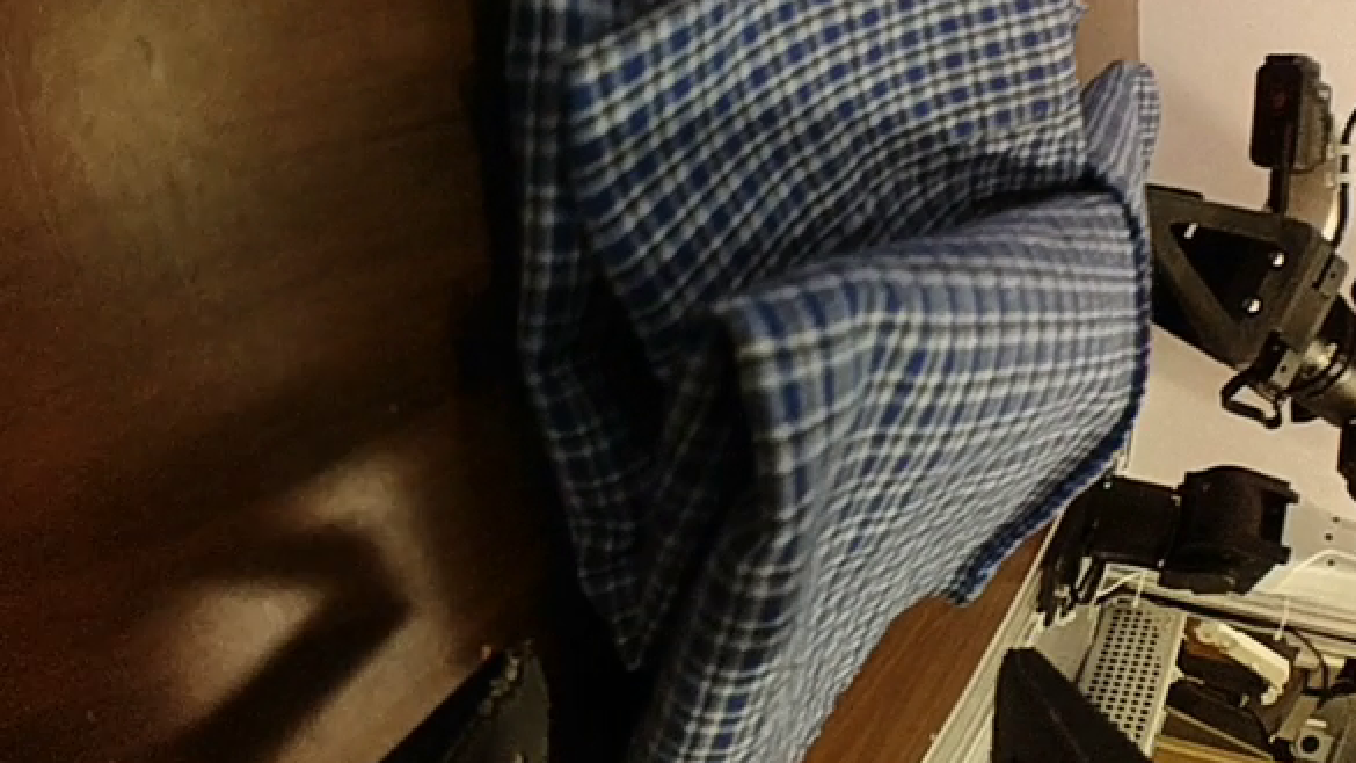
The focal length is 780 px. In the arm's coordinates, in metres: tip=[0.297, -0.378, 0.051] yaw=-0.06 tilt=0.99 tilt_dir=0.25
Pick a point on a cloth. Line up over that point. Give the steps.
Cloth: at (914, 300)
Where the gripper would land: (714, 668)
Gap right in the image ~ 0.027 m
Gap up in the image ~ 0.050 m
Image right, in the arm's axes = (cos(yaw), sin(yaw)) = (cos(-0.06), sin(-0.06)) = (0.998, -0.060)
Image up, in the arm's axes = (-sin(yaw), cos(yaw)) = (0.060, 0.998)
Move = gap right * image right + gap up * image up = 0.027 * (0.998, -0.060) + 0.050 * (0.060, 0.998) = (0.030, 0.048) m
Target = tip + move = (0.297, -0.378) + (0.030, 0.048) = (0.327, -0.330) m
Length of the move = sqrt(0.030**2 + 0.048**2) = 0.057 m
Lined up before moving (within 0.02 m)? 0.057 >= 0.02, so no
